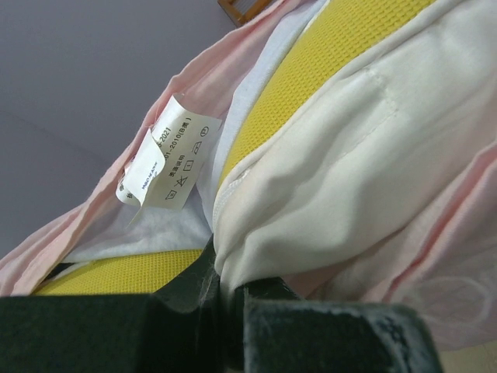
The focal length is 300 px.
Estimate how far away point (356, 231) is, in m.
0.084
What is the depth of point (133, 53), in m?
0.569
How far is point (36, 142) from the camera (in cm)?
55.4
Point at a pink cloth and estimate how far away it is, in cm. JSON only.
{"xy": [207, 81], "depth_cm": 11.3}
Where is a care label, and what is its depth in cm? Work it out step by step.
Pixel: (161, 176)
Endpoints: (145, 205), (192, 113)
Apparent size = √((192 - 145)² + (205 - 113)²) = 103 px
True size ≈ 4.0 cm
Depth = focal length · true size / apparent size = 300 · 4.0 / 103 = 11.7 cm
